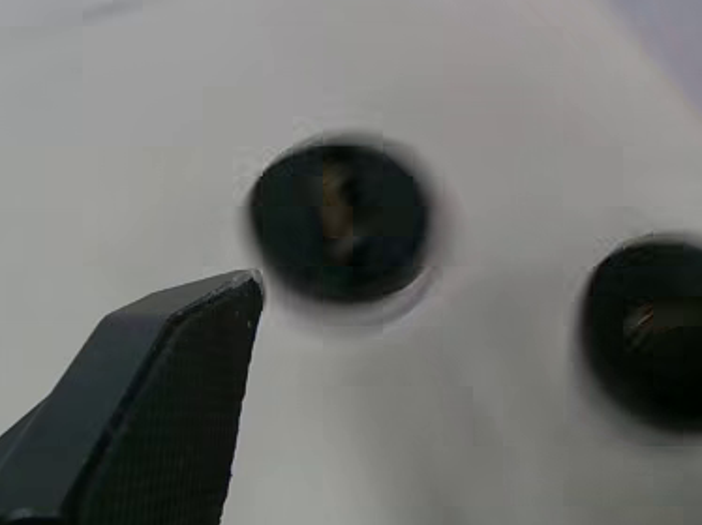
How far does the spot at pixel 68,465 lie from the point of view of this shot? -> 6.2cm
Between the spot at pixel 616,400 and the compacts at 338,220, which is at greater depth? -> The compacts at 338,220
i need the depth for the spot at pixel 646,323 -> 16.8cm
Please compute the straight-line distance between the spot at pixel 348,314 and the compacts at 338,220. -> 2.6cm
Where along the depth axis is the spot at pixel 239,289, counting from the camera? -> 9.5cm
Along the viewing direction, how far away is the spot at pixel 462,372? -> 19.6cm
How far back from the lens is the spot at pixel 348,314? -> 20.9cm
